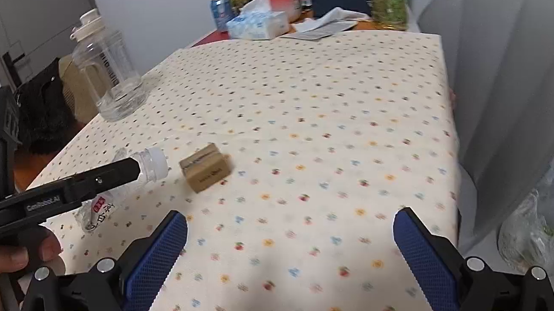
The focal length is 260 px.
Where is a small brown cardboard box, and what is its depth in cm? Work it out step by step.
Position in the image: (204, 167)
Edges: (185, 179), (224, 156)
Apparent size = √((224 − 185)² + (179 − 156)²) = 45 px
True size ≈ 4.6 cm
Depth = focal length × true size / apparent size = 260 × 4.6 / 45 = 26.6 cm
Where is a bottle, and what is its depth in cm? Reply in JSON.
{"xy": [100, 56], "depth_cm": 38.0}
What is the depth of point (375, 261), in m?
0.17
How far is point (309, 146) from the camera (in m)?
0.29
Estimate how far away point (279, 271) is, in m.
0.18
